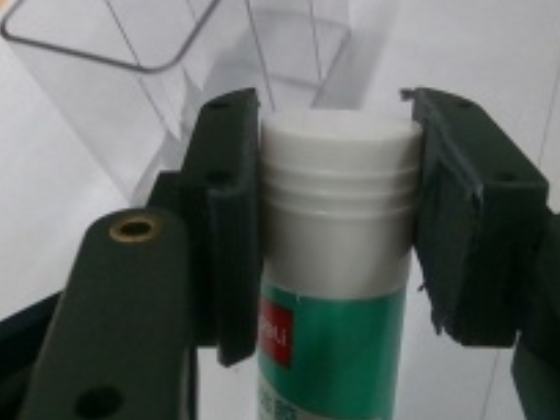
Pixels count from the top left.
How far away does the spot at pixel (542, 391) sit from the point where this was shot?

Approximately 76 mm.

Which one is closer up, the glue stick at (333, 322) or the spot at pixel (358, 97)?

Pretty sure it's the glue stick at (333, 322).

camera distance: the spot at pixel (15, 111) less than the spot at pixel (522, 133)? (Y/N)

N

Is the spot at pixel (500, 26) more remote from the camera than the spot at pixel (468, 352)? (Y/N)

Y

The spot at pixel (369, 86) is how far from the camera?

Close to 271 mm.

I want to know how far the spot at pixel (358, 97) is from the glue stick at (333, 322).

Just about 182 mm.

